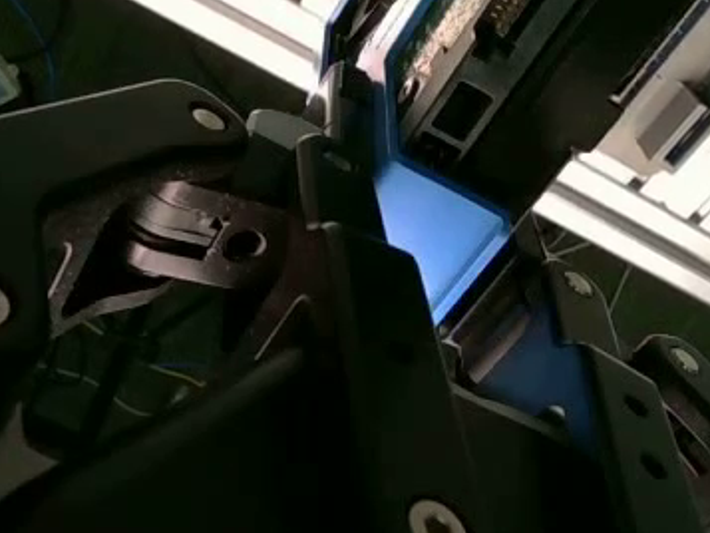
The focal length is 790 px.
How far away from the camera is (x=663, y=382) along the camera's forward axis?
11.9cm

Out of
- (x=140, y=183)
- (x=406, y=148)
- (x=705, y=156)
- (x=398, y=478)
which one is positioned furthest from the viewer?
(x=705, y=156)

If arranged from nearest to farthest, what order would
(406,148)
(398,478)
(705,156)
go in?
1. (398,478)
2. (406,148)
3. (705,156)

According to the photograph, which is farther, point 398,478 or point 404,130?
point 404,130

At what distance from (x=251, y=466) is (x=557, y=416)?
0.149 ft

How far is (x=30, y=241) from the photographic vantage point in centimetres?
7.6

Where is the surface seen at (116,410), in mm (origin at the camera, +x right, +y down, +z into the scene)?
(-500, 300, 1667)

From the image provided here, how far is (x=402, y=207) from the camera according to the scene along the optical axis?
0.418 ft

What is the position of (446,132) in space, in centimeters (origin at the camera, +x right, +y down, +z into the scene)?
(1.5, -2.2, 12.5)

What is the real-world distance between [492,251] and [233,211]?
0.152 feet

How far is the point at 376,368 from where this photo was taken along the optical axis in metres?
0.080

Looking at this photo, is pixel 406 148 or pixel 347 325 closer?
pixel 347 325

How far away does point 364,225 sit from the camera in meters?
0.105

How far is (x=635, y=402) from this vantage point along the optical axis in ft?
0.325

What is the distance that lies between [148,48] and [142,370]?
67.3 cm

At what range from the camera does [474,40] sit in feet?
0.398

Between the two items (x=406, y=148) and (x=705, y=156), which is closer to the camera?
(x=406, y=148)

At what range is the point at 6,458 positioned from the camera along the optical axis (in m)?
0.069

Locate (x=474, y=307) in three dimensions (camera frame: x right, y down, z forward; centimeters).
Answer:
(2.1, 0.7, 13.7)

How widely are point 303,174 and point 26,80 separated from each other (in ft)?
4.325

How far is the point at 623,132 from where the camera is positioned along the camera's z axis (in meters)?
0.378
